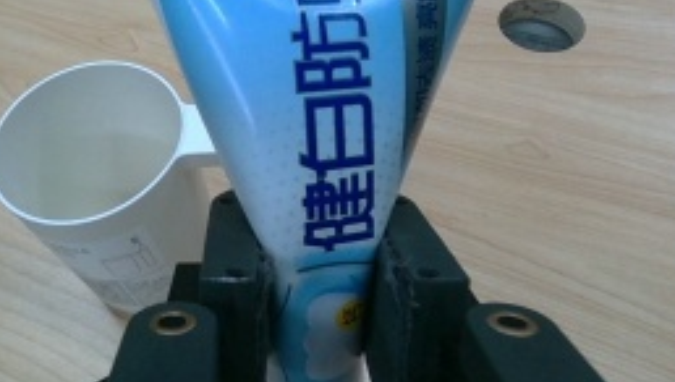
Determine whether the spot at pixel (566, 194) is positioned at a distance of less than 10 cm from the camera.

no

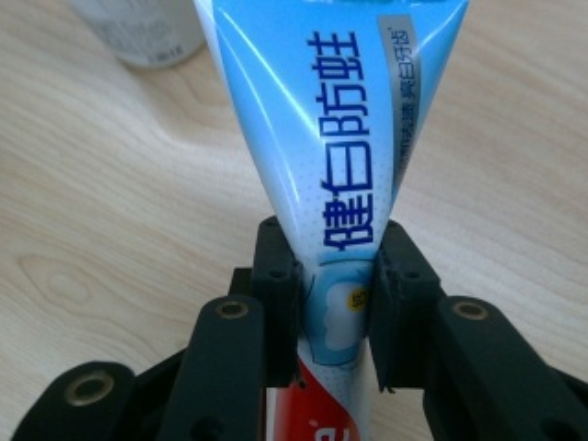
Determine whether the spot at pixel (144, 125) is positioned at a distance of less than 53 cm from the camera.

yes

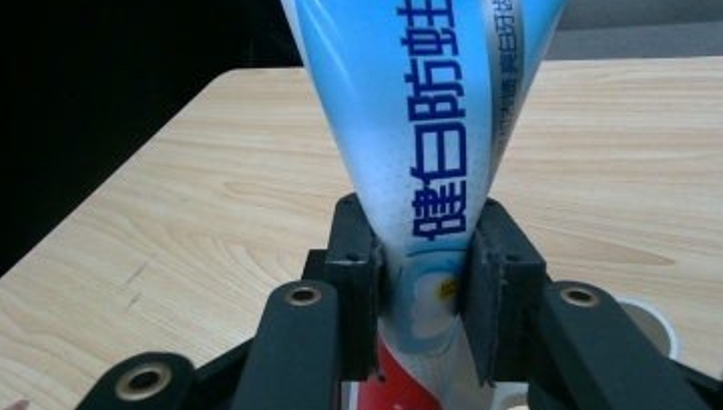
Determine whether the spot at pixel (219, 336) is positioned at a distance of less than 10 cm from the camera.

no

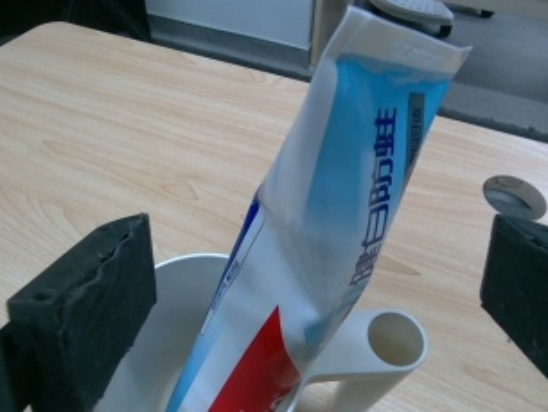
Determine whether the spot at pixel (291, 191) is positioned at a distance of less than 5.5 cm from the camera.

no

